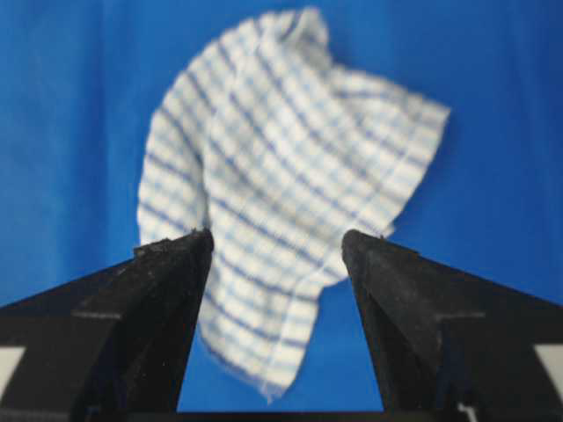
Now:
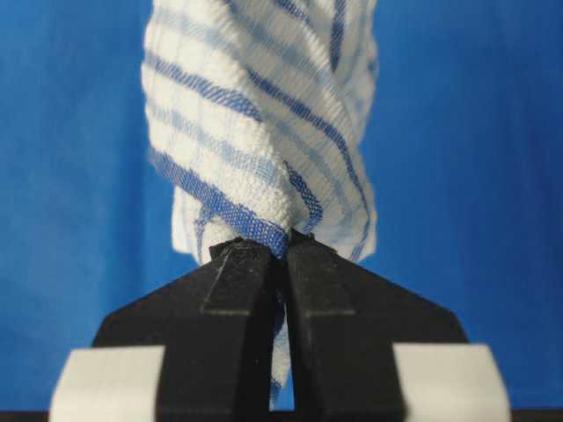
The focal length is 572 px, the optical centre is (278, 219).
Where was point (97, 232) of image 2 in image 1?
[59, 176]
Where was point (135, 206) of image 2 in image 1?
[102, 146]
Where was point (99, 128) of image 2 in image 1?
[59, 60]
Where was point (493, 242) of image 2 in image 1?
[497, 182]
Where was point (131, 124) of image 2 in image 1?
[94, 55]
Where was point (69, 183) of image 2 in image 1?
[26, 121]
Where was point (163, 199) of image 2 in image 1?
[132, 138]
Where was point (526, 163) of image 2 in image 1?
[534, 94]
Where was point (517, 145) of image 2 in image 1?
[524, 75]
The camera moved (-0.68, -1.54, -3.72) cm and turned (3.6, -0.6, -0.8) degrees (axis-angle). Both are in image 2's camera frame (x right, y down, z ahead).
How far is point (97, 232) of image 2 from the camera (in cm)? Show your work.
In image 1: (59, 176)
Lens distortion: small
Without the rotation = (59, 176) rotated by (-3.6, 0.6, 0.8) degrees = (67, 209)
Shift in x = 67 − 97 = -30 px
Pixels from centre = 67 − 278 = -211 px
Depth = (focal length × move right − pixels from centre × move ahead) / shift = (572 × (-0.68) − (-211) × (-3.72)) / (-30) = (-388.96 − 784.92) / (-30) = -1173.88 / (-30) = 39.1 cm
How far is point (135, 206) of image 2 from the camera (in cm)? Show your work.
In image 1: (102, 146)
Lens distortion: small
Without the rotation = (102, 146) rotated by (-3.6, 0.6, 0.8) degrees = (110, 180)
Shift in y = 180 − 206 = -26 px
Pixels from centre = 180 − 219 = -39 px
Depth = (focal length × move down − pixels from centre × move ahead) / shift = (572 × (-1.54) − (-39) × (-3.72)) / (-26) = (-880.88 − 145.08) / (-26) = -1025.96 / (-26) = 39.5 cm
